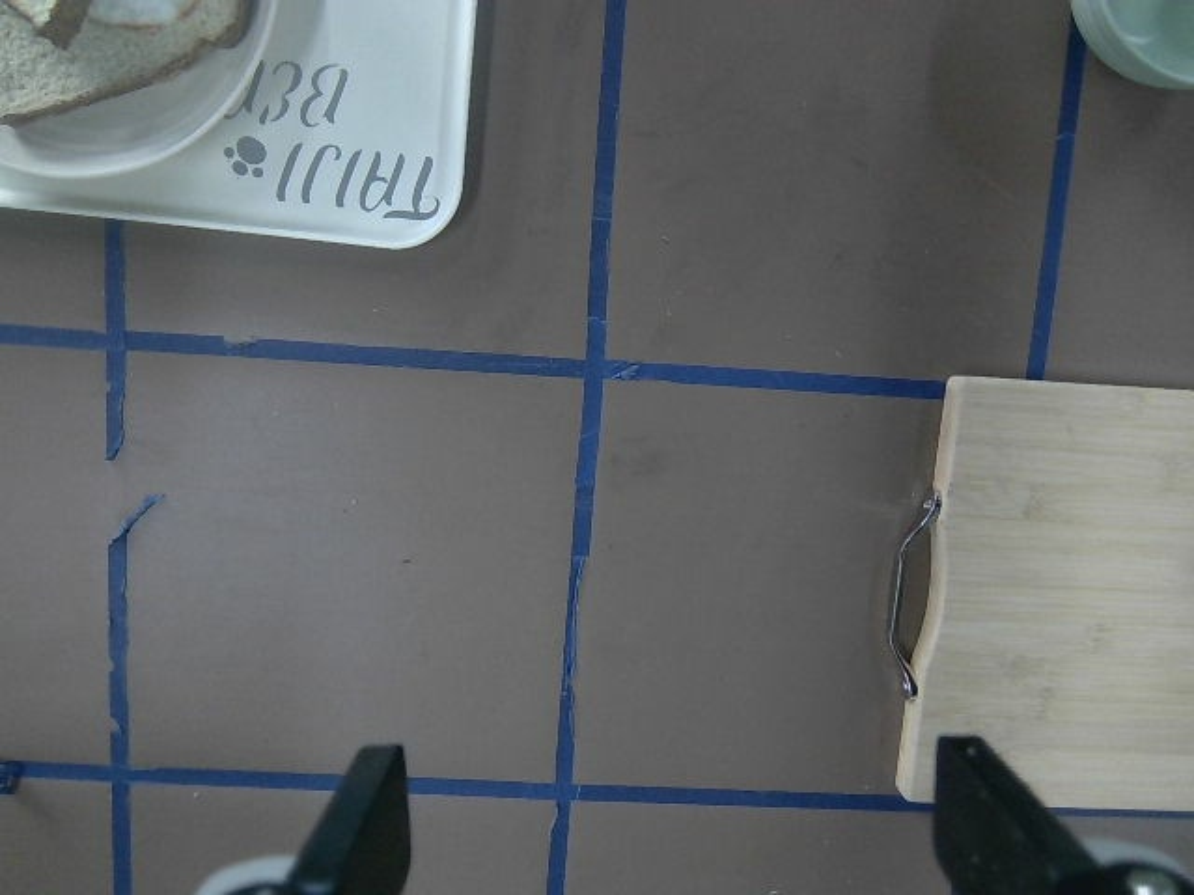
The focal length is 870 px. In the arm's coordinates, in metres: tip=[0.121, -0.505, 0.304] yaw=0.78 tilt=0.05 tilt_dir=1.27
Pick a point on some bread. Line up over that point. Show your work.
Bread: pixel (114, 60)
Spot straight below the gripper: (598, 506)
Error right in the picture ≈ -0.223 m
Error up in the picture ≈ 0.224 m
Picture right, in the arm's axes = (cos(yaw), sin(yaw)) = (cos(0.78), sin(0.78)) = (0.711, 0.703)
Picture up, in the arm's axes = (-sin(yaw), cos(yaw)) = (-0.703, 0.711)
Move = error right × picture right + error up × picture up = -0.223 × (0.711, 0.703) + 0.224 × (-0.703, 0.711) = (-0.316, 0.002) m
New position = tip + move = (0.121, -0.505) + (-0.316, 0.002) = (-0.195, -0.503) m
Length of the move = √((-0.316)² + 0.002²) = 0.316 m
Lined up before the move (within 0.02 m)? 0.316 ≥ 0.02, so no
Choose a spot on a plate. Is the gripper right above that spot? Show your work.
Plate: pixel (118, 135)
Spot straight below the gripper: (598, 506)
Error right in the picture ≈ -0.234 m
Error up in the picture ≈ 0.196 m
Picture right, in the arm's axes = (cos(yaw), sin(yaw)) = (cos(0.78), sin(0.78)) = (0.711, 0.703)
Picture up, in the arm's axes = (-sin(yaw), cos(yaw)) = (-0.703, 0.711)
Move = error right × picture right + error up × picture up = -0.234 × (0.711, 0.703) + 0.196 × (-0.703, 0.711) = (-0.304, -0.025) m
New position = tip + move = (0.121, -0.505) + (-0.304, -0.025) = (-0.183, -0.530) m
Length of the move = √((-0.304)² + (-0.025)²) = 0.305 m
Lined up (within 0.02 m)? 0.305 ≥ 0.02, so no
